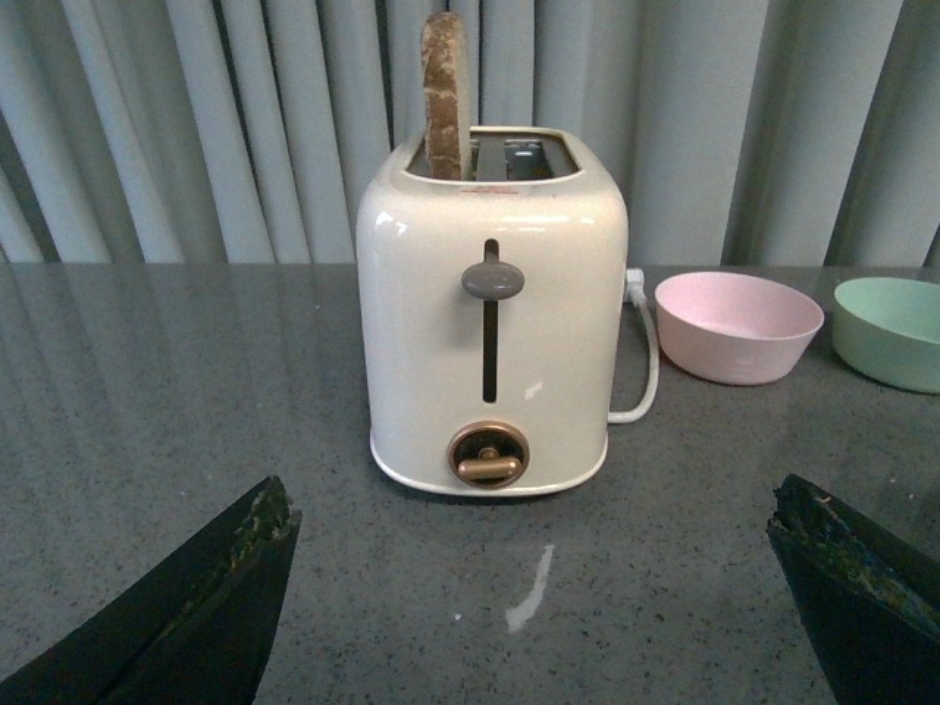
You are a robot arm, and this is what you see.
Q: Checking: how far is the glossy cream toaster at (492, 315) from my camera right now?
A: Roughly 9.4 inches.
Q: Does the ray from the fingers go within 0.71 inches of the glossy cream toaster at (492, 315)?
A: No.
